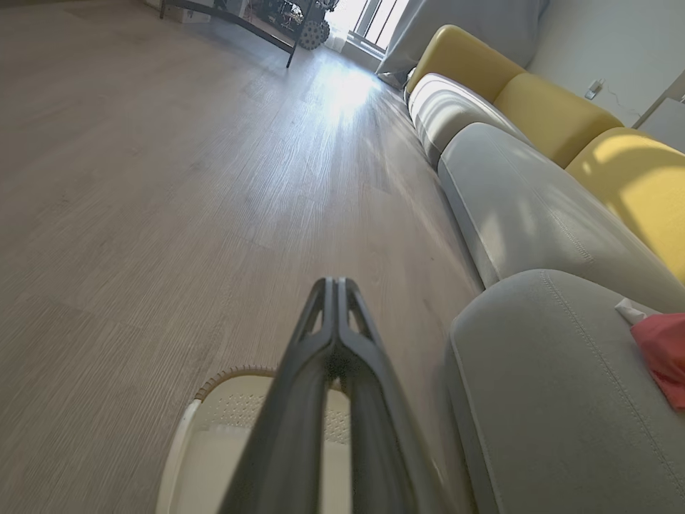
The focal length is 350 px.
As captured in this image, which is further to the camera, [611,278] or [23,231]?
[611,278]

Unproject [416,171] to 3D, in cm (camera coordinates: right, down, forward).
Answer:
(36.5, -42.6, 174.4)

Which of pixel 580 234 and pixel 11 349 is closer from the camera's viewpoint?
pixel 11 349

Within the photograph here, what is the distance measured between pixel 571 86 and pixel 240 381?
297.3 cm

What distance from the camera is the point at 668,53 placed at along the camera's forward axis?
5.832ft

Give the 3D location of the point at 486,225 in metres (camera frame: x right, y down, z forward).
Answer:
(0.476, -0.103, 1.159)

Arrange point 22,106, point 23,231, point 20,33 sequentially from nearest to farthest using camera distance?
1. point 23,231
2. point 22,106
3. point 20,33

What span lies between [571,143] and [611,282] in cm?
127.8

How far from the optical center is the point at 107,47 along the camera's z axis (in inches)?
49.42

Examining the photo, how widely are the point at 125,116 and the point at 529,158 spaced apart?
1365 millimetres

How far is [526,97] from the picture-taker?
2311 millimetres

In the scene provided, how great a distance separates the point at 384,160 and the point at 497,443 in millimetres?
1356

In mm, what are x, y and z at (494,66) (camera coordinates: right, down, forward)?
(1149, -1445, 2588)

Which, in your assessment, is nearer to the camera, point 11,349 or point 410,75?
point 11,349

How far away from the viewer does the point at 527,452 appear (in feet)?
1.551

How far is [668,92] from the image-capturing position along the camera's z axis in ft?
5.673

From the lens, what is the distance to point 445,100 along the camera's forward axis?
1.961 m

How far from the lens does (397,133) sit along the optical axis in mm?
2122

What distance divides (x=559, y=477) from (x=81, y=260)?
778 mm

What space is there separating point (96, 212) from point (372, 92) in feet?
7.930

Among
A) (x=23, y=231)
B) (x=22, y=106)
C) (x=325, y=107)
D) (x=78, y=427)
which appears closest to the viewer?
(x=78, y=427)

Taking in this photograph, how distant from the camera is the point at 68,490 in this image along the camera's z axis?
0.382 meters

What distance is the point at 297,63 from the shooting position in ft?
7.638
